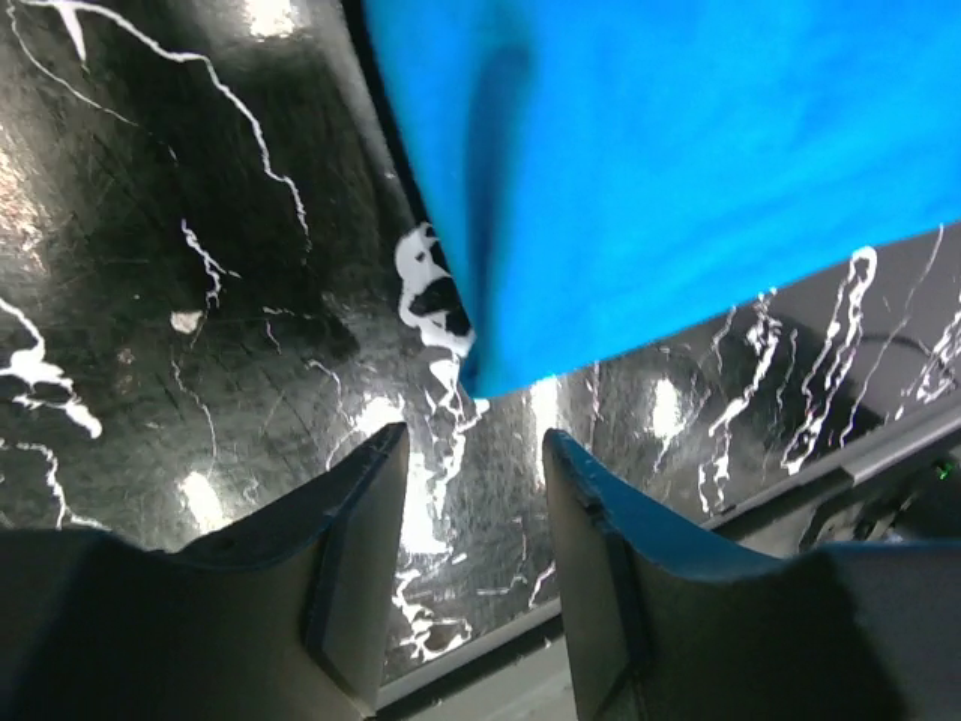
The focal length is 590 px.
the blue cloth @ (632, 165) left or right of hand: Right
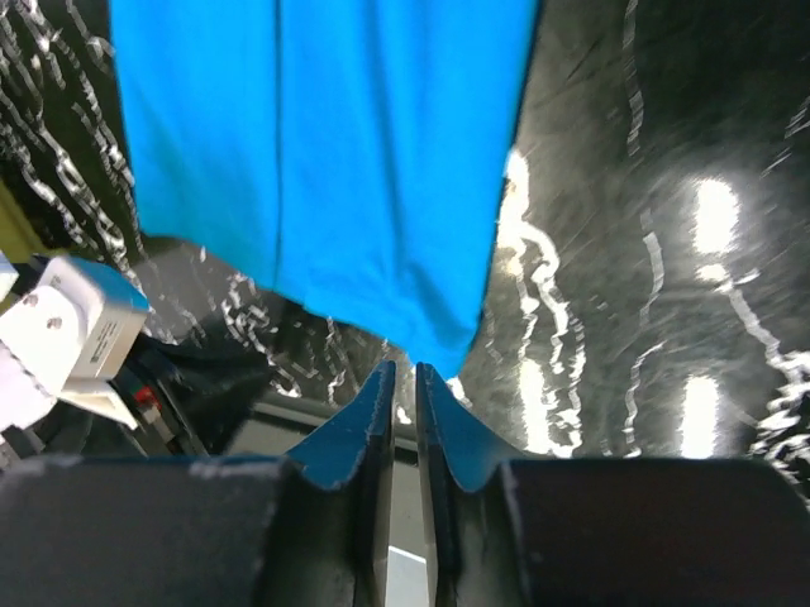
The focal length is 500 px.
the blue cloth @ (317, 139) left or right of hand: Left
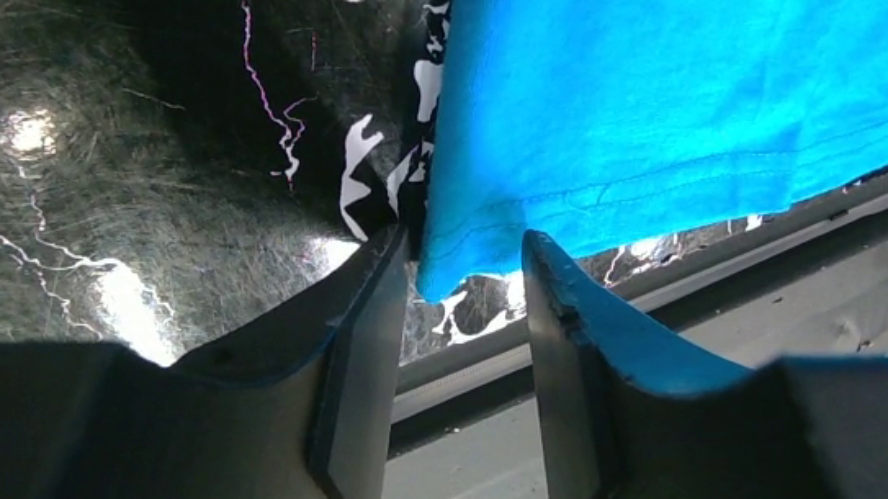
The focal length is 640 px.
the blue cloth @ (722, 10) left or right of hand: Right
